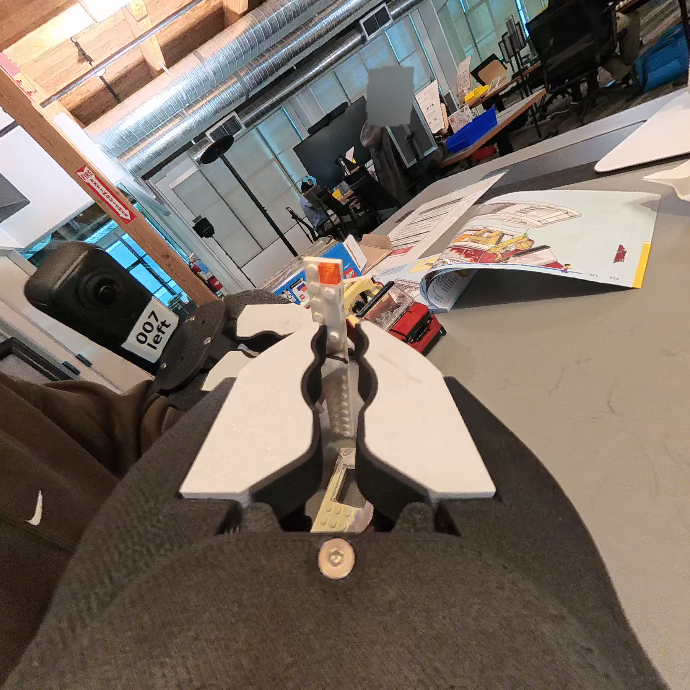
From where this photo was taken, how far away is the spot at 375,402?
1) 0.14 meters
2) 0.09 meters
2
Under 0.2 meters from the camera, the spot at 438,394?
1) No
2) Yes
2
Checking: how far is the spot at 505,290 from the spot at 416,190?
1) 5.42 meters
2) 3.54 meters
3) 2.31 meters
3
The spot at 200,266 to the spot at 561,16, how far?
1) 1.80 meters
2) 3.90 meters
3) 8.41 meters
2
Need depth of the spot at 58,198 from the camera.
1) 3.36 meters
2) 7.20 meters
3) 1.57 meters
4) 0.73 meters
1
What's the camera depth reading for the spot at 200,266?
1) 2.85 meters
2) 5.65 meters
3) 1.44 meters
1
